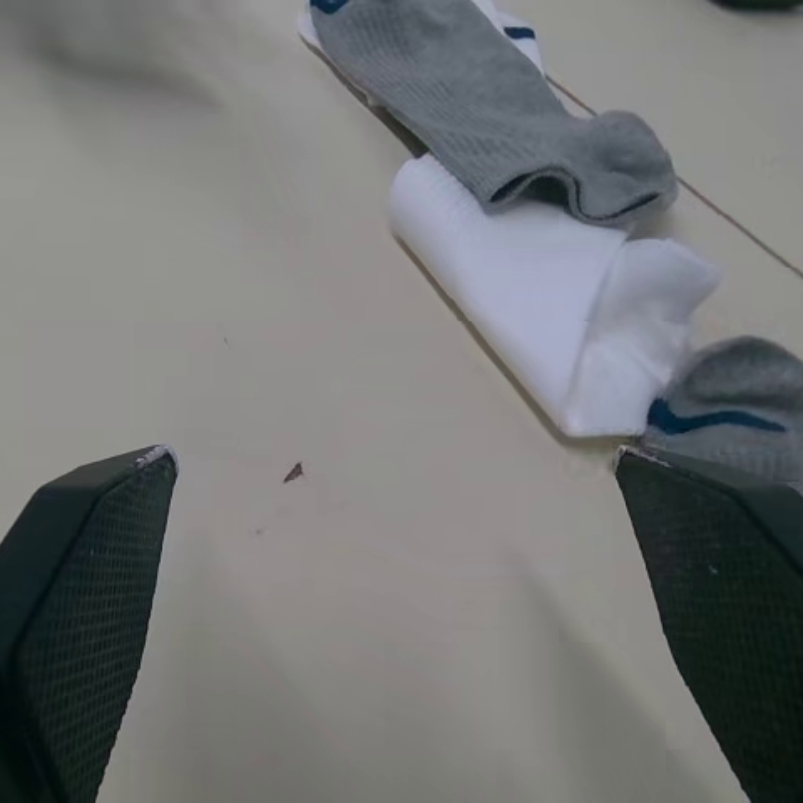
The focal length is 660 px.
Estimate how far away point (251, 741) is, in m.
0.118
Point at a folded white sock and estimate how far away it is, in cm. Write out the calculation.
Position in the image: (544, 310)
Edges: (391, 228), (678, 366)
Apparent size = sqrt((678 - 391)^2 + (366 - 228)^2) = 318 px
Physical size ≈ 10.2 cm
Depth = focal length * physical size / apparent size = 660 * 10.2 / 318 = 21.2 cm
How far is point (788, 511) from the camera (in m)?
0.071
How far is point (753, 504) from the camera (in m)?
0.072
